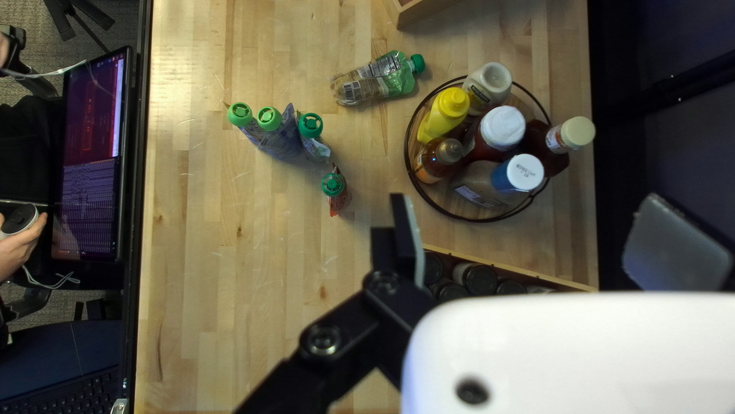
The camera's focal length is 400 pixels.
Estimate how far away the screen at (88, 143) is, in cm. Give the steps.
Actual size ≈ 35.4 cm
Edges: (84, 258), (92, 61)
Apparent size = √((92 − 84)² + (258 − 61)²) = 197 px
Distance from the camera = focal length × actual size / apparent size = 400 × 35.4 / 197 = 71.9 cm
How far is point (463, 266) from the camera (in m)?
0.600
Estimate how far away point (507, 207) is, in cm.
66.2
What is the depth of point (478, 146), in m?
0.548
